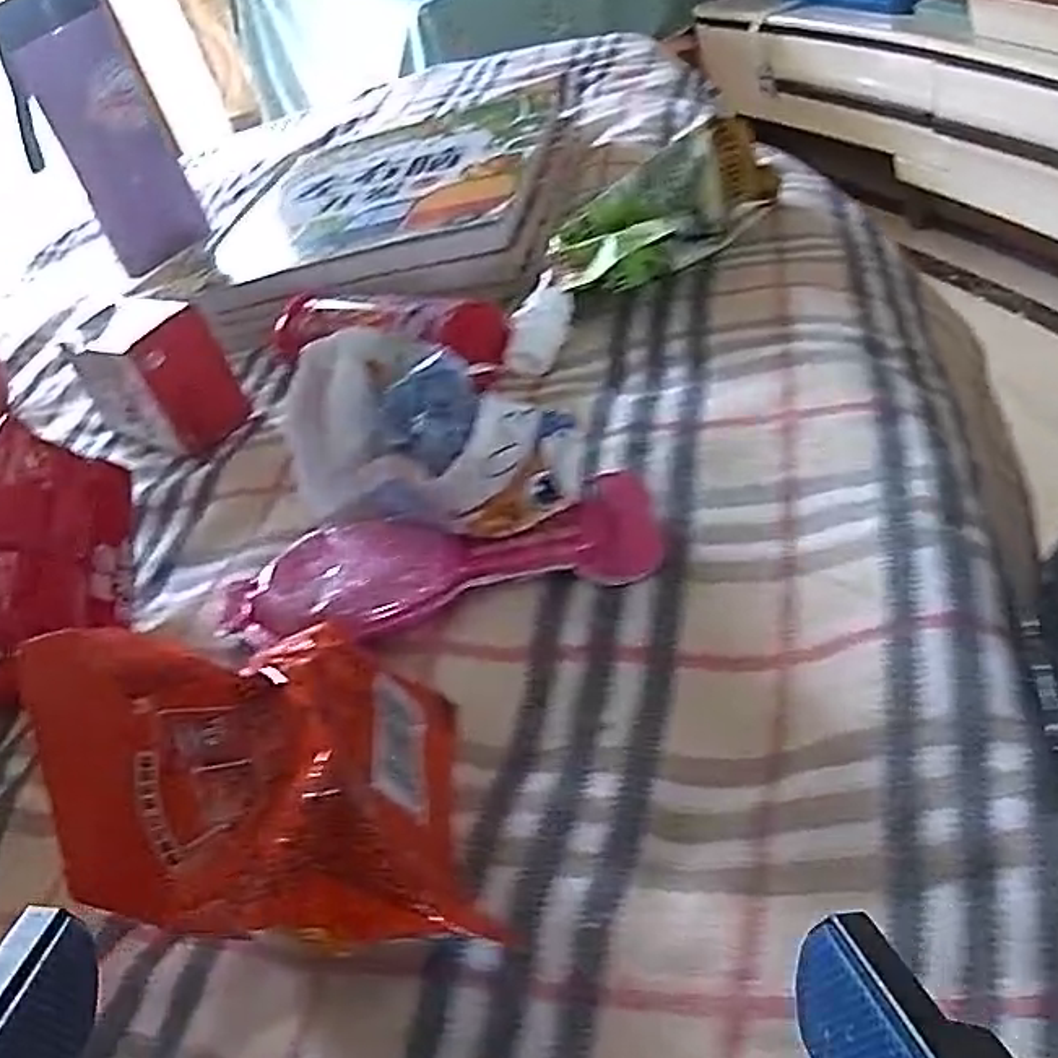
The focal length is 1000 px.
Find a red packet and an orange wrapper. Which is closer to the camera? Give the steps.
Red packet: pixel (25, 561), depth ~ 25.0 cm
Orange wrapper: pixel (286, 789), depth ~ 16.1 cm
Comparison: 16.1 < 25.0
Answer: orange wrapper
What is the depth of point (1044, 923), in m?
0.131
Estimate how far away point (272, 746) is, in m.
0.170
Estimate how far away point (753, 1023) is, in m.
0.145
